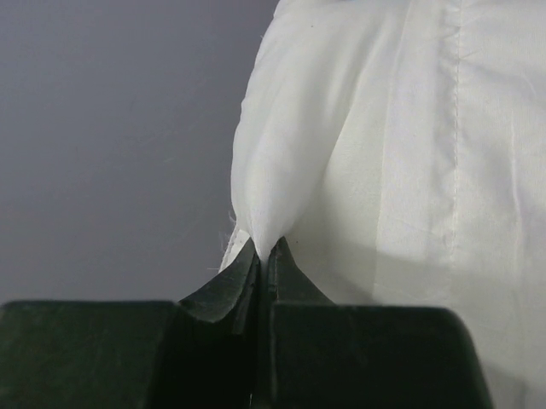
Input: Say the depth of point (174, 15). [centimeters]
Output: 51.1 centimeters
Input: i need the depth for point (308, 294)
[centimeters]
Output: 8.4 centimeters
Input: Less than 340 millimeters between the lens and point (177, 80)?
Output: No
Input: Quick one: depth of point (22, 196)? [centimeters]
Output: 43.4 centimeters
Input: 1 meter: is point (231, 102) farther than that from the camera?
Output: No
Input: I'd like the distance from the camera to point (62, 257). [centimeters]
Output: 47.6 centimeters
